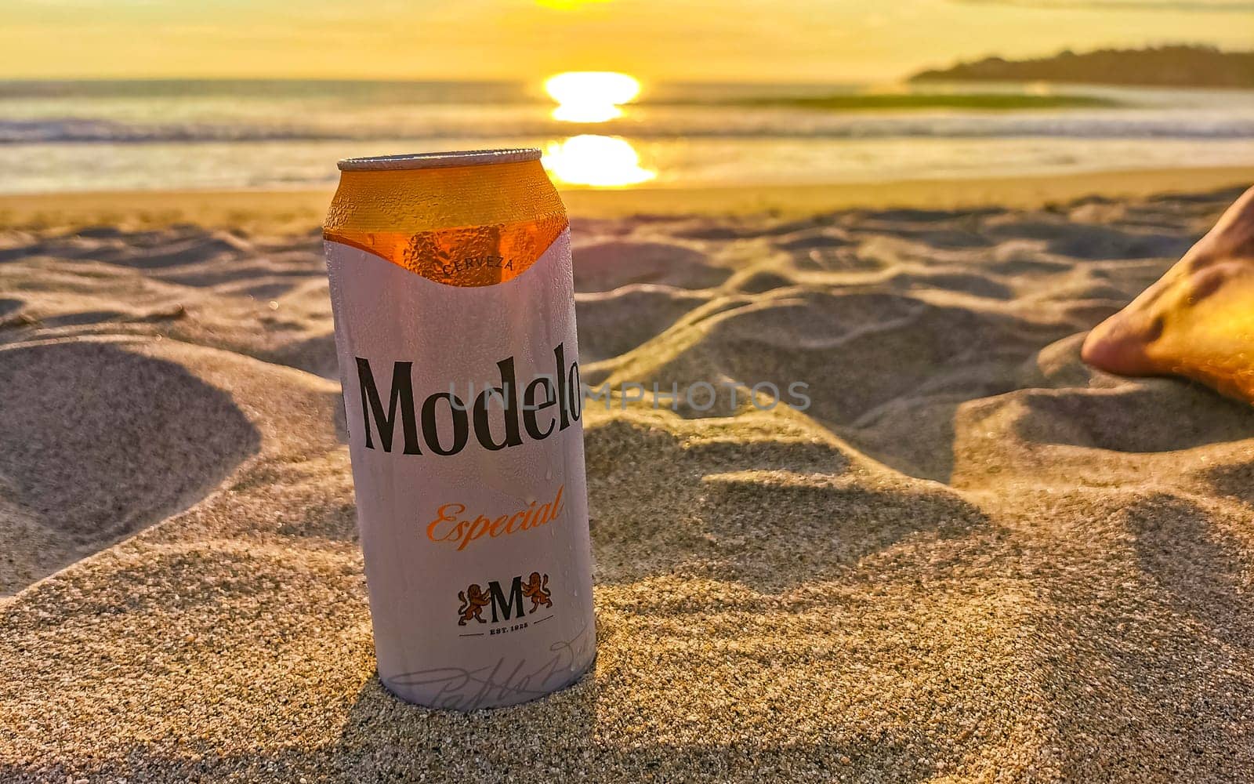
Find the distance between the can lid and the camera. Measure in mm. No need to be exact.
317 mm or so.
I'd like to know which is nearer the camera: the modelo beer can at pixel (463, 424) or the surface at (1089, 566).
The closer one is the modelo beer can at pixel (463, 424).
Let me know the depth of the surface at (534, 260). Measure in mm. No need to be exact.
It's 332 mm away.
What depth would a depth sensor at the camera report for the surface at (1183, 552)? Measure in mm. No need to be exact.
About 420 mm.
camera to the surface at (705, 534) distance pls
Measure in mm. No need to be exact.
The depth is 458 mm.
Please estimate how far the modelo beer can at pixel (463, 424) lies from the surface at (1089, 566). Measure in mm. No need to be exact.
Around 228 mm.
